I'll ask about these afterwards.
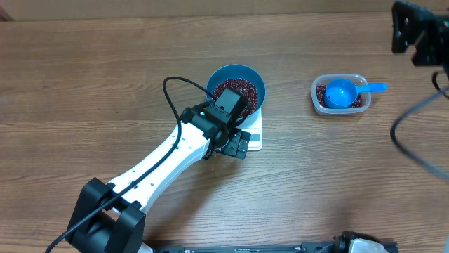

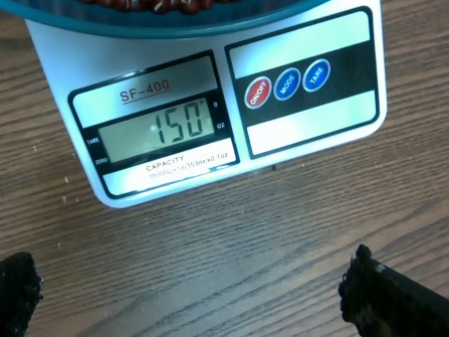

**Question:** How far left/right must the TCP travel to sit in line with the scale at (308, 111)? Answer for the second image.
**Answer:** right: 5.4 cm

